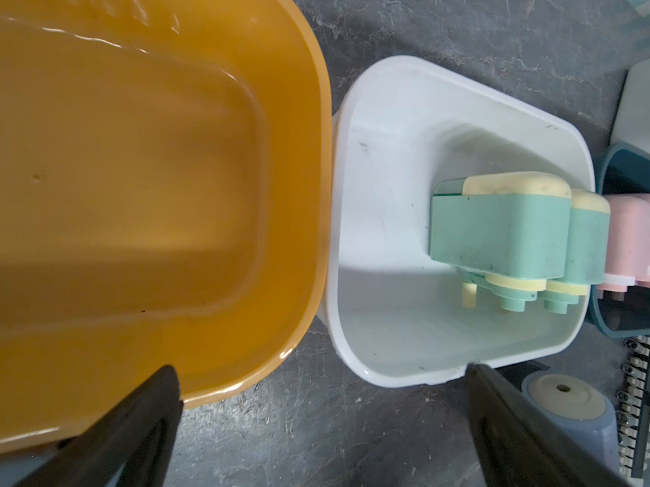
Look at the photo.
<question>If the end effector should aim straight at the white bin at <425, 127>, what in-plane move is needed? (Unit: inches)</question>
<answer>Right by 3.2in, then up by 1.9in.</answer>
<question>gripper has to go left to reach the orange-yellow bin at <118, 161>?</question>
<answer>Yes.</answer>
<question>Along the line the hand is pointing, how far ahead of the fingertips does the orange-yellow bin at <118, 161> lie? (Unit: inches)</question>
<answer>3.2in.</answer>
<question>How much farther forward along the gripper's axis is the white bin at <425, 127> than the fingertips? (Unit: inches)</question>
<answer>6.5in.</answer>
